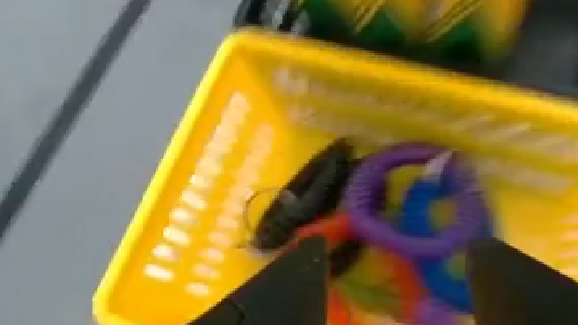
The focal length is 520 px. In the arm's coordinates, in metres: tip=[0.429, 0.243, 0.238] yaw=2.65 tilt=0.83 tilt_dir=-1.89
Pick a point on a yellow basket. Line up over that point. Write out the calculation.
Yellow basket: pixel (221, 198)
Going straight down, the gripper lands at: (424, 315)
Error right in the picture ≈ -0.076 m
Error up in the picture ≈ 0.049 m
Picture right, in the arm's axes = (cos(yaw), sin(yaw)) = (cos(2.65), sin(2.65)) = (-0.882, 0.472)
Picture up, in the arm's axes = (-sin(yaw), cos(yaw)) = (-0.472, -0.882)
Move = error right × picture right + error up × picture up = -0.076 × (-0.882, 0.472) + 0.049 × (-0.472, -0.882) = (0.044, -0.079) m
Goal = tip + move = (0.429, 0.243) + (0.044, -0.079) = (0.473, 0.164) m
Distance to move = √(0.044² + (-0.079)²) = 0.090 m
Lined up to begin with (within 0.02 m)? 0.090 ≥ 0.02, so no
